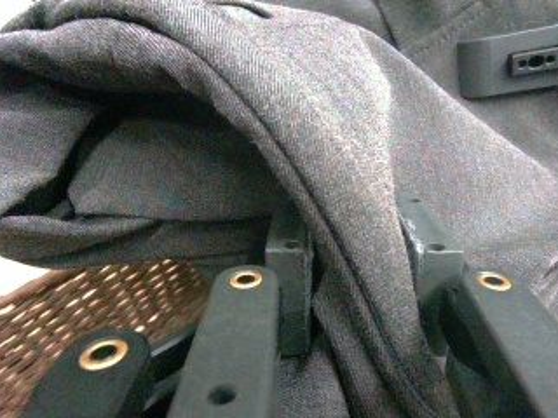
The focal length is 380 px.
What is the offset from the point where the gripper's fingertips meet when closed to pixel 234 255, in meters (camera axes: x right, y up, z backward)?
(-0.033, -0.006, -0.004)

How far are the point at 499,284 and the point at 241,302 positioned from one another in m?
0.049

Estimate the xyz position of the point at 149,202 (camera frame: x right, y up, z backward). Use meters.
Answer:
(-0.035, 0.002, -0.105)

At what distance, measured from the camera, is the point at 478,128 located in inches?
4.96

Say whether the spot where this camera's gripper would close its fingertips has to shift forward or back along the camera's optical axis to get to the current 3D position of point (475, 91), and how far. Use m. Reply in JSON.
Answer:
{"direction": "forward", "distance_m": 0.042}

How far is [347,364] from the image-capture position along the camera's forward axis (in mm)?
76

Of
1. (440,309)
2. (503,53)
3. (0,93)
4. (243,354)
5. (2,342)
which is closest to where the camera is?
(243,354)

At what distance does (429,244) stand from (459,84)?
4.54 inches

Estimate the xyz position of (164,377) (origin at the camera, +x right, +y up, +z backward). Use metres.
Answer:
(-0.020, -0.030, -0.068)

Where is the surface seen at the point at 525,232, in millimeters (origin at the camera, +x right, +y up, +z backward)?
(77, -7, -112)

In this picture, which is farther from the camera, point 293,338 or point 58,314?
point 58,314

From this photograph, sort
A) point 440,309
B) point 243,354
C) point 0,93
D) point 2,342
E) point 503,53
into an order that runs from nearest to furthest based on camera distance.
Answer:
point 243,354
point 440,309
point 0,93
point 503,53
point 2,342

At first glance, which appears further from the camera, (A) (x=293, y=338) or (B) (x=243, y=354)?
(A) (x=293, y=338)

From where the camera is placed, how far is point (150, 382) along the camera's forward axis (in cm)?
6.3

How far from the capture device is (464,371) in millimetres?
68

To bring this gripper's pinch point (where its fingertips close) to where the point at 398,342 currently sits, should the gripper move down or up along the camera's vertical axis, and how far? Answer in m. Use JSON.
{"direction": "down", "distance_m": 0.018}

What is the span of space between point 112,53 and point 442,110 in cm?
9.8

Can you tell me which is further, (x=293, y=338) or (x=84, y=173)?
(x=84, y=173)

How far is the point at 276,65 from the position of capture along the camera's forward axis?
75 millimetres

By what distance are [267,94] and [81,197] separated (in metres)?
0.063

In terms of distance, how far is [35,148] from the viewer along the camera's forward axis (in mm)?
100

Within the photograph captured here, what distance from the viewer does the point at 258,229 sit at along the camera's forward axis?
11.2 centimetres

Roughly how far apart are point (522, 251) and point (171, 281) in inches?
10.83

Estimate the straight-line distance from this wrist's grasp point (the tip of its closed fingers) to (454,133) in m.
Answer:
0.051

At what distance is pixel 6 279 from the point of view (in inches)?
14.88

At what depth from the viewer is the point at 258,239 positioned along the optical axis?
114mm

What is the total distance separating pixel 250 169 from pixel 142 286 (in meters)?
0.235
